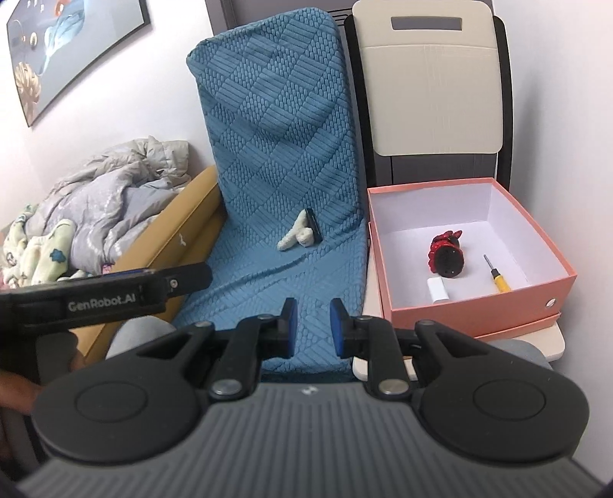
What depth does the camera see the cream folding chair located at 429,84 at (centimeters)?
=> 47.2cm
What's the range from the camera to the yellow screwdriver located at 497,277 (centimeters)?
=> 44.1cm
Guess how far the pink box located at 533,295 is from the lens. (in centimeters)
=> 29.4cm
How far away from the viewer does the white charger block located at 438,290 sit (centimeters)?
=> 40.9cm
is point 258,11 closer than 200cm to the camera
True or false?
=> true
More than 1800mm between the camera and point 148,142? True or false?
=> false
